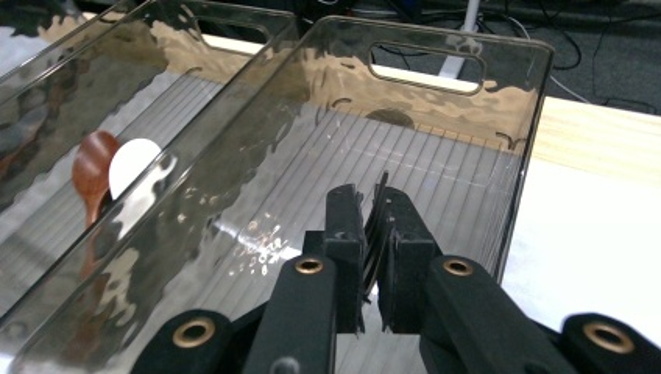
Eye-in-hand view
| closer to viewer the spot at (265, 226) vs the spot at (552, 120) | The spot at (265, 226) |
| range the spot at (633, 299) to the spot at (636, 16) | 1763 mm |
| depth to the spot at (438, 144) | 258 mm |
| the spot at (342, 125) distance from viewpoint | 283 mm |
